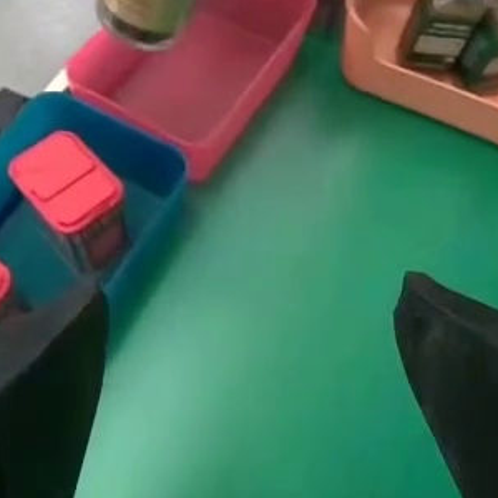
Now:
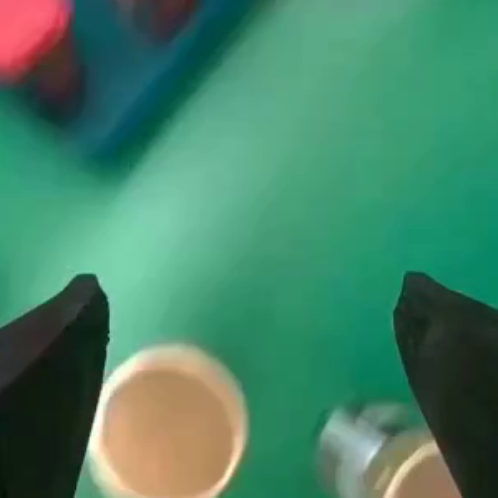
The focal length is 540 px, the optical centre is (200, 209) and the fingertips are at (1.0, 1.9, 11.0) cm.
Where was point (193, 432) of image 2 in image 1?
out of view
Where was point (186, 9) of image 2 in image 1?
[120, 245]
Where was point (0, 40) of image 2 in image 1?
out of view
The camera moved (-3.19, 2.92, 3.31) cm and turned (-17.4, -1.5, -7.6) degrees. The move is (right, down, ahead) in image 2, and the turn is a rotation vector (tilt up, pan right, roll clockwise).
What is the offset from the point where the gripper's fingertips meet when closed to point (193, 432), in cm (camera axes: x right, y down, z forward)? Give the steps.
Match in image 1: out of view, so can't triangulate
Depth ~ 20.8 cm
Right of the camera = (x - centre x) * depth / focal length = (193 - 200) * 20.8 / 540 = -0.3 cm
Down from the camera = (y - centre y) * depth / focal length = (432 - 209) * 20.8 / 540 = 8.6 cm
Offset = (right, down, depth) - fingertips = (-0.3, 8.6, 20.8) - (1.0, 1.9, 11.0) = (-1.3, 6.7, 9.8) cm
Between the fingers? no
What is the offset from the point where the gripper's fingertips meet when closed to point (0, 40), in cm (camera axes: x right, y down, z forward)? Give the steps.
Match in image 1: out of view, so can't triangulate
Depth ~ 26.2 cm
Right of the camera = (x - centre x) * depth / focal length = (0 - 200) * 26.2 / 540 = -9.7 cm
Down from the camera = (y - centre y) * depth / focal length = (40 - 209) * 26.2 / 540 = -8.2 cm
Offset = (right, down, depth) - fingertips = (-9.7, -8.2, 26.2) - (1.0, 1.9, 11.0) = (-10.7, -10.1, 15.2) cm
Between the fingers? no
